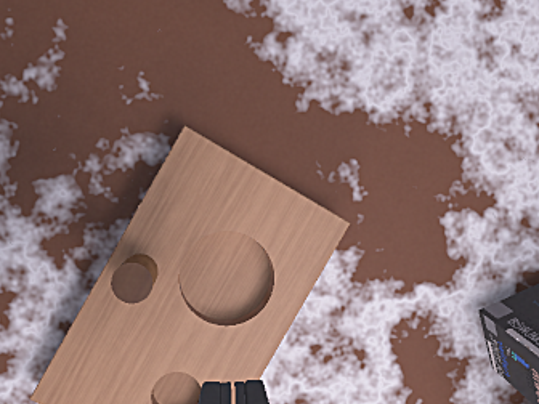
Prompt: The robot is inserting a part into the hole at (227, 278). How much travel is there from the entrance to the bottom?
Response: about 1.3 centimeters

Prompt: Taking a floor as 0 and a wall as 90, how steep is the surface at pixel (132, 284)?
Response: about 0°

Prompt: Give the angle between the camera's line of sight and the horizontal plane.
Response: about 82°

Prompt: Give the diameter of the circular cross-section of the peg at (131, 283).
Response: about 1.7 centimeters

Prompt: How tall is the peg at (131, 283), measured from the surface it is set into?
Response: about 3.9 centimeters

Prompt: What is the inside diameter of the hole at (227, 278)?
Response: about 4.6 centimeters

